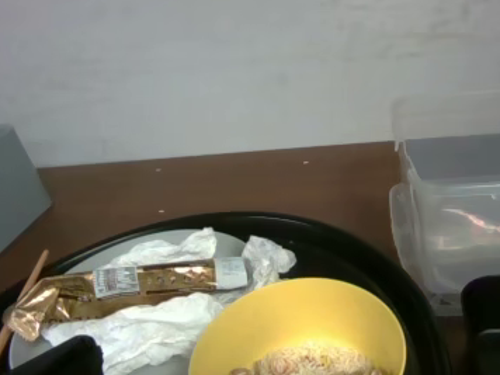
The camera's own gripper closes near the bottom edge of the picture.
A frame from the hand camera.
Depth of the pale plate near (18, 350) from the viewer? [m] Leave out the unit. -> 0.321
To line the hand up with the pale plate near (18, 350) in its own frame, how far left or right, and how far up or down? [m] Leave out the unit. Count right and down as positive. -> -0.212, 0.163
